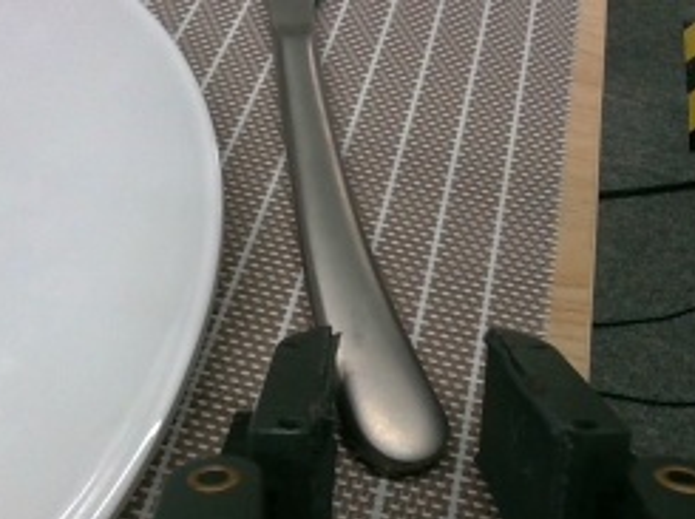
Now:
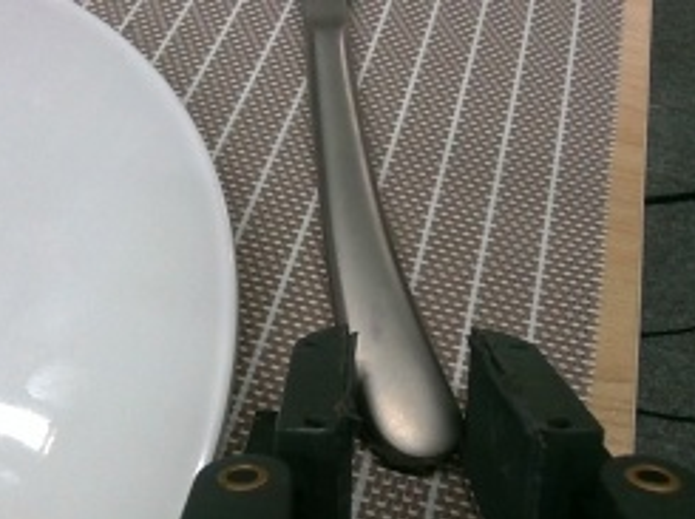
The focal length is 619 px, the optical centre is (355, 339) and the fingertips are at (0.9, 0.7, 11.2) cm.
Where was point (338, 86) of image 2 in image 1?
[309, 91]
